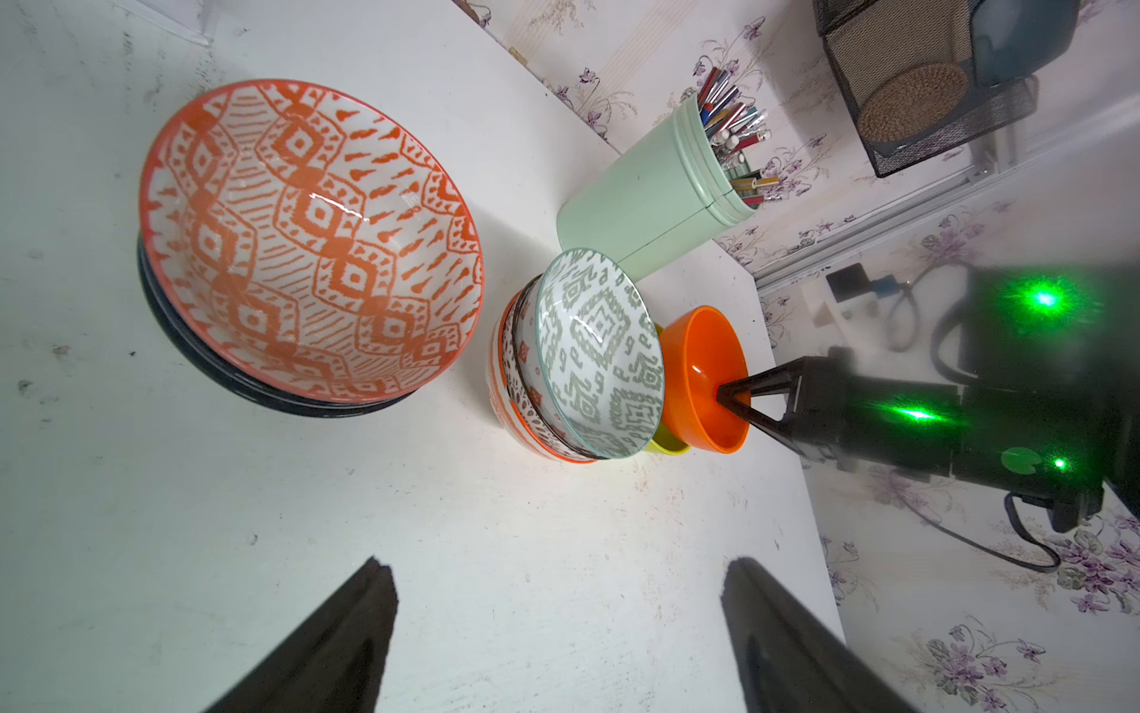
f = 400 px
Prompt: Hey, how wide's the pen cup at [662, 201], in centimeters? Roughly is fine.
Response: roughly 9 centimeters

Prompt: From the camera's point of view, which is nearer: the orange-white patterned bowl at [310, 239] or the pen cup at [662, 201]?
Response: Should be the orange-white patterned bowl.

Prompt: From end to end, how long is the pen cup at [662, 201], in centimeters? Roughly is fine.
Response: That's around 15 centimeters.

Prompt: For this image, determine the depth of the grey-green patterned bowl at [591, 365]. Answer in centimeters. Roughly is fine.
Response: 29 centimeters, roughly.

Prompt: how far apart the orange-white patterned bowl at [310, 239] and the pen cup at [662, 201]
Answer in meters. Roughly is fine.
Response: My estimate is 0.25 meters.

